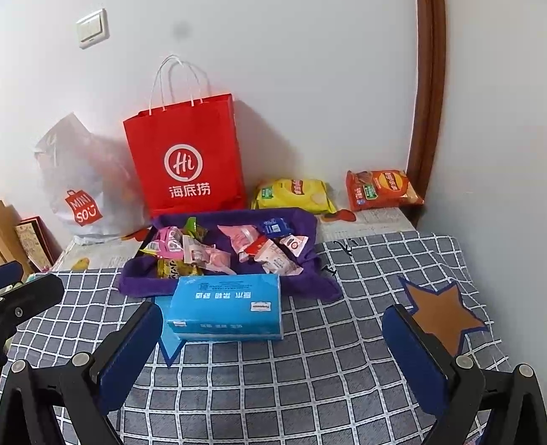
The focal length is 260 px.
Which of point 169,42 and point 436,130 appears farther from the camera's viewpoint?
point 436,130

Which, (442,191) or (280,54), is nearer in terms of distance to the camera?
(280,54)

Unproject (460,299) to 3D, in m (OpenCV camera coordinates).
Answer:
(0.326, 0.131, 0.352)

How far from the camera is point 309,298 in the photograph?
39.9 centimetres

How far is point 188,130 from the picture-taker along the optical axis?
18.48 inches

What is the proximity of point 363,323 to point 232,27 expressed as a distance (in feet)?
2.028

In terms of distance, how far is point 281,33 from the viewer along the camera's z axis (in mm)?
456

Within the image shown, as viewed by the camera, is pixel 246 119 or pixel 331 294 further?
pixel 246 119

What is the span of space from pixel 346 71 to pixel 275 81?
168mm

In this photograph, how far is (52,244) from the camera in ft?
2.419

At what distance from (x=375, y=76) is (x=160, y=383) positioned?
29.02 inches

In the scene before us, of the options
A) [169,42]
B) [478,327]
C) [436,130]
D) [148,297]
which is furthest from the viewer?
[436,130]

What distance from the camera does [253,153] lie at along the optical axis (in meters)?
0.625

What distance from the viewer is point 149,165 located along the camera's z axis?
50.6 centimetres

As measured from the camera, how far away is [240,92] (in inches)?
21.15

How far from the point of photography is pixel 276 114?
0.574 meters

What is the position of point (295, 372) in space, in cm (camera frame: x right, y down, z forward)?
(2.9, 19.5, 29.8)

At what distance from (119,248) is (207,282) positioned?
31.7 cm

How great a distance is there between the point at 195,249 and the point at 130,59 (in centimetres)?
46.9

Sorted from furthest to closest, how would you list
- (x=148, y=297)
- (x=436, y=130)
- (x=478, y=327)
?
(x=436, y=130) > (x=148, y=297) > (x=478, y=327)

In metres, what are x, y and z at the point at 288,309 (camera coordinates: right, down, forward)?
(0.023, 0.133, 0.386)

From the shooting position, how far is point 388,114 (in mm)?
578

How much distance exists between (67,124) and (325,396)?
660 mm
